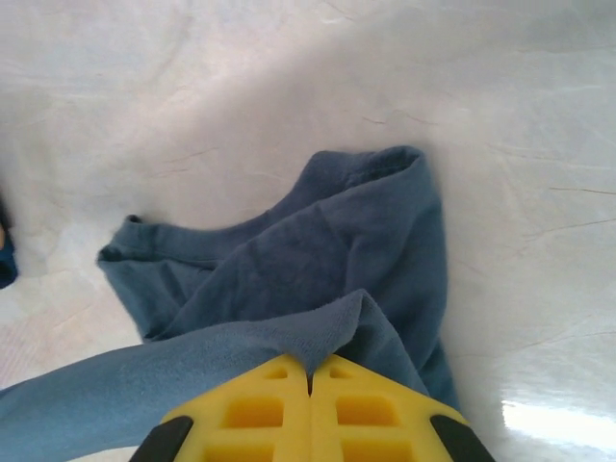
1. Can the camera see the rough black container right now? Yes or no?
No.
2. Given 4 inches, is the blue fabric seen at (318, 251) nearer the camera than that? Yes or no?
No.
